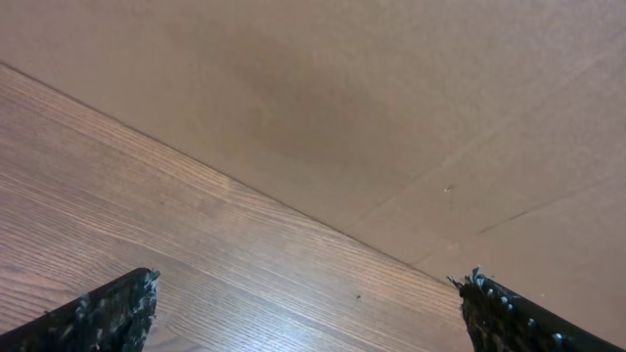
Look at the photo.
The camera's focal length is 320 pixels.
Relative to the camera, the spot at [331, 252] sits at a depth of 573 mm.
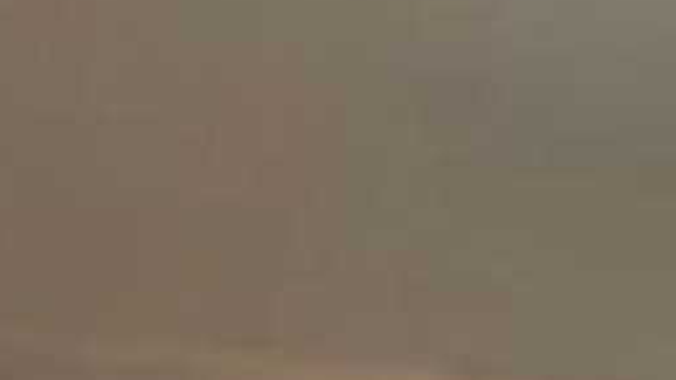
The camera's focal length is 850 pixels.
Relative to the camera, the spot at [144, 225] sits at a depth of 690 mm.
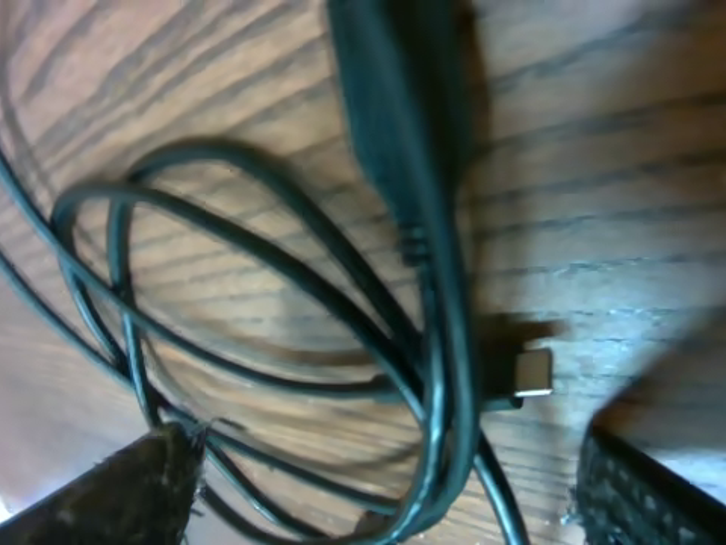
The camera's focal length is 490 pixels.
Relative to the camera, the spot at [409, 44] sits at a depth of 63 mm.
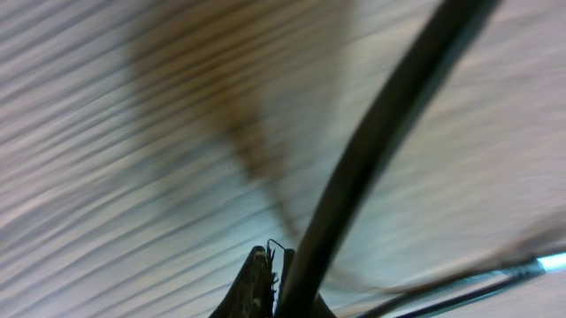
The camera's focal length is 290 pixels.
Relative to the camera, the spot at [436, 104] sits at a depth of 108 mm.
